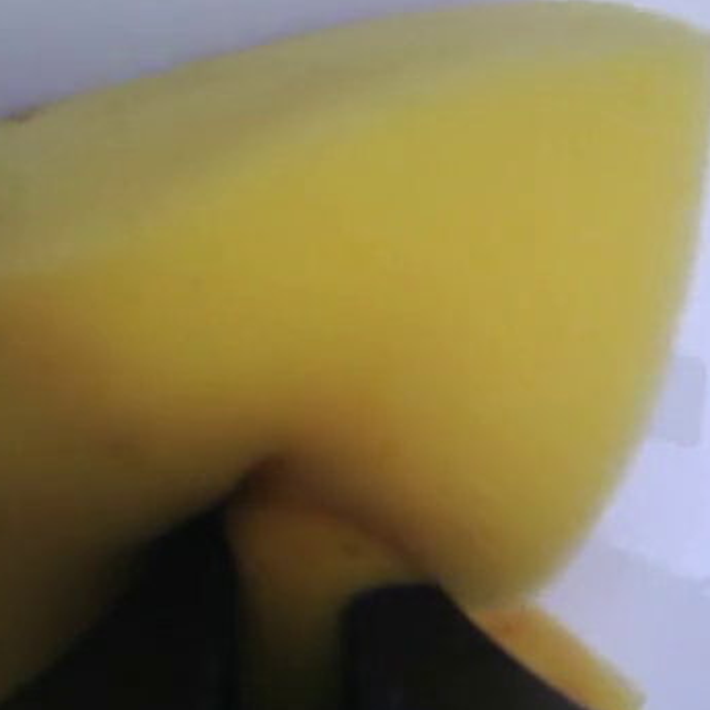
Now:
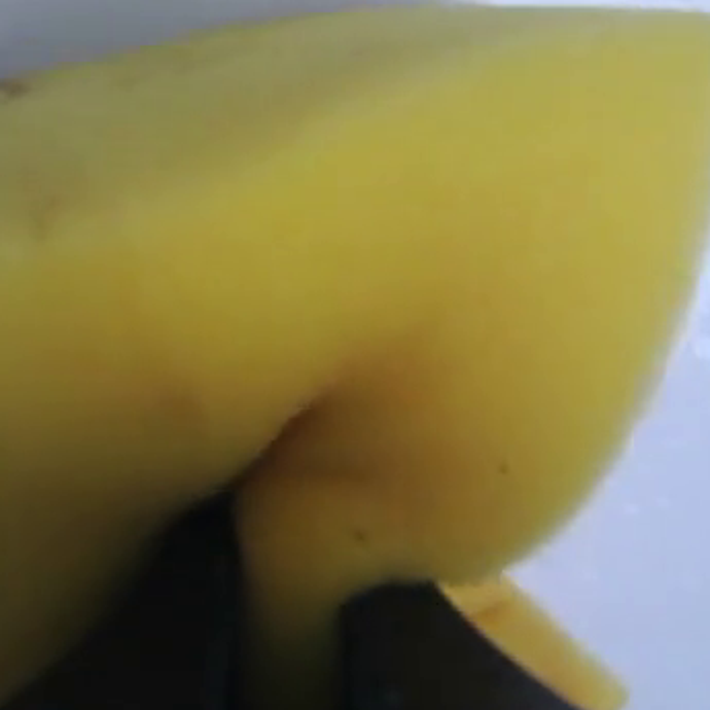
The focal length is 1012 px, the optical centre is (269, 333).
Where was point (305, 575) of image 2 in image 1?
on the gripper
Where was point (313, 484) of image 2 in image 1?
moved
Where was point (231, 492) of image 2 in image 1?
moved
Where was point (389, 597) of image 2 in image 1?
on the gripper
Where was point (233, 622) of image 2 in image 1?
on the gripper
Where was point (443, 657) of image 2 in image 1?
on the gripper
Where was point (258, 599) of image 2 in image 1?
on the gripper
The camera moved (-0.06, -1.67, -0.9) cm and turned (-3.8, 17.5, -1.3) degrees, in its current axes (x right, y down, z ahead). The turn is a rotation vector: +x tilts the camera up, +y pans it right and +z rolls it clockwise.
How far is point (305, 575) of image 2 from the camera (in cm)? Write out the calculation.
Same point in image 1: it moves with the camera, so can't triangulate
Depth by eye ≈ 9.5 cm
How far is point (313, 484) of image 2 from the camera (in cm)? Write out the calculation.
Same point in image 1: it moved, so can't triangulate
Depth by eye ≈ 11.1 cm
